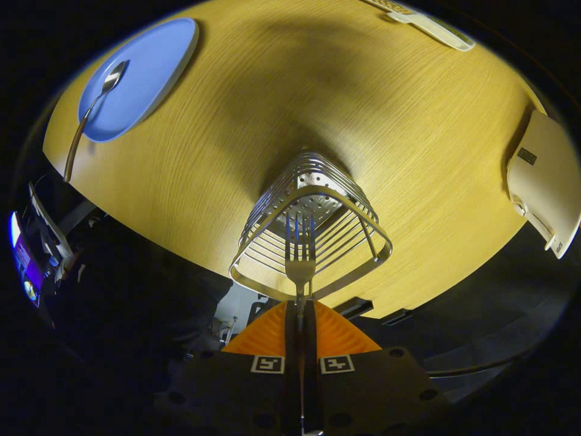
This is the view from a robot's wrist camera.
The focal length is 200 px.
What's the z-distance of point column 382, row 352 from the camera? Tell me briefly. 2.3 inches or so.
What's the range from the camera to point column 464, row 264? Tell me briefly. Roughly 9.8 inches from the viewpoint.
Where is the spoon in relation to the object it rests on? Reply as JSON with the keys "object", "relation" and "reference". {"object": "spoon", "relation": "on", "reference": "plate"}
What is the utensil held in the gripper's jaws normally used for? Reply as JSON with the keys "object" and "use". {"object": "fork", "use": "picking up and eating food"}
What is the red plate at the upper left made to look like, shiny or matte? The plate at the upper left is blue, not red, and it looks mostly matte.
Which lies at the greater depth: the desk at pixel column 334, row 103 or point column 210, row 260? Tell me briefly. Point column 210, row 260.
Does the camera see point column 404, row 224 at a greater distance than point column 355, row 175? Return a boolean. true
